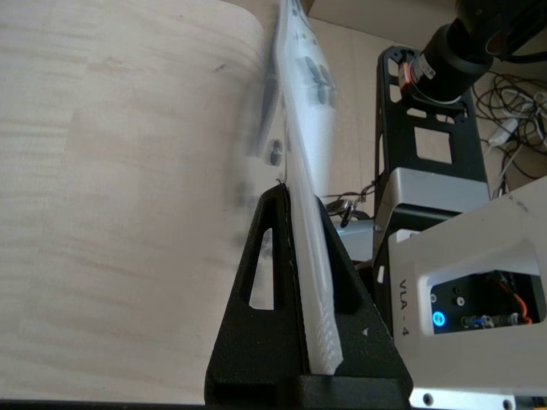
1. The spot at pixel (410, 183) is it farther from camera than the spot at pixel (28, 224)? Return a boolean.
True
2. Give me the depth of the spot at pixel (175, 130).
Around 24.5 cm
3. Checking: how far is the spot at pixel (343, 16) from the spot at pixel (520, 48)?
Around 104.6 cm
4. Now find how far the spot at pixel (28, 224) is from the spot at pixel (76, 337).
Around 6.9 cm
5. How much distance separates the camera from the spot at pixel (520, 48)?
Around 45.1 cm
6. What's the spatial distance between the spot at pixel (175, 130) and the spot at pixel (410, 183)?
Around 33.8 cm
